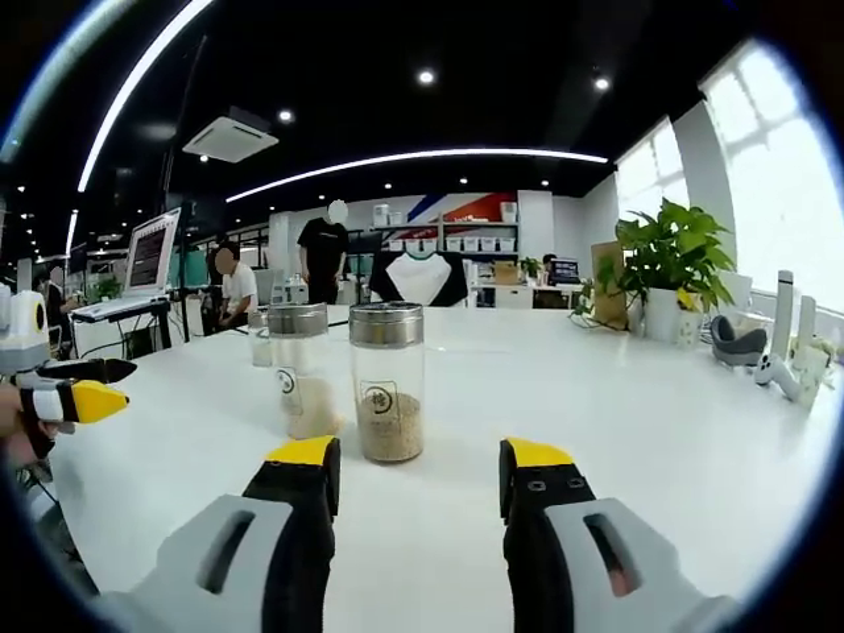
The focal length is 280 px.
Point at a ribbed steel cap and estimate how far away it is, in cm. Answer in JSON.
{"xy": [391, 323], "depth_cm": 17.6}
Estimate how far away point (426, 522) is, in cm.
13.5
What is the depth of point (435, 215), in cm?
531.7
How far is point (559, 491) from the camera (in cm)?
6.2
